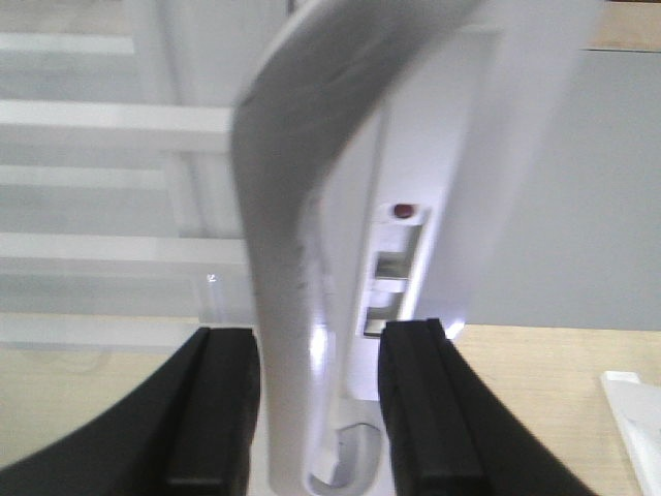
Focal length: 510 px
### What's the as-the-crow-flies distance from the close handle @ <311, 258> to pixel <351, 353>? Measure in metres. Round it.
Close to 0.16 metres.

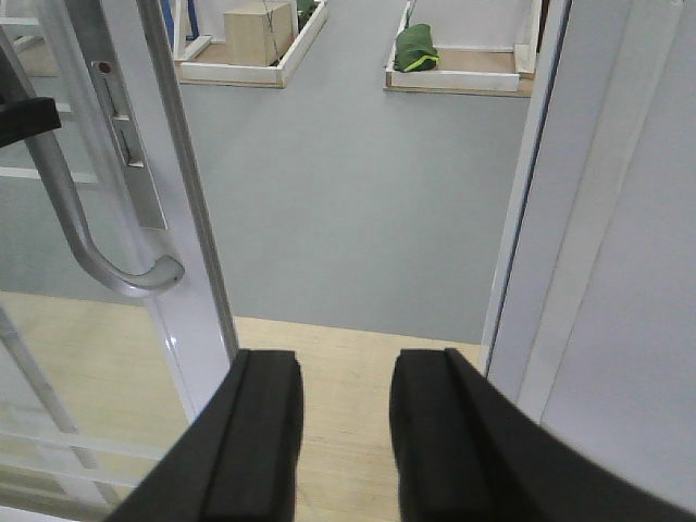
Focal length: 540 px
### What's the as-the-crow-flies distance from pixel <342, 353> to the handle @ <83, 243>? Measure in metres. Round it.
Close to 0.99 metres.

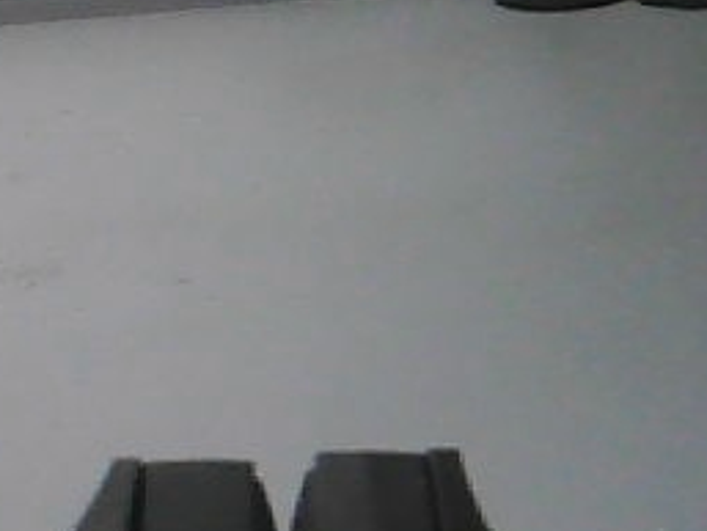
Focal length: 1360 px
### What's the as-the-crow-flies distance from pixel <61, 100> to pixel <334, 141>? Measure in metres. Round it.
Close to 0.84 metres.

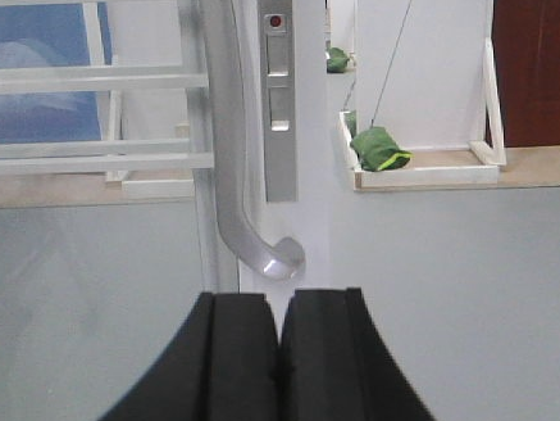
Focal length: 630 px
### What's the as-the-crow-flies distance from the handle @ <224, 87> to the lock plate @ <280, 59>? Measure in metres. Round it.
Close to 0.07 metres.

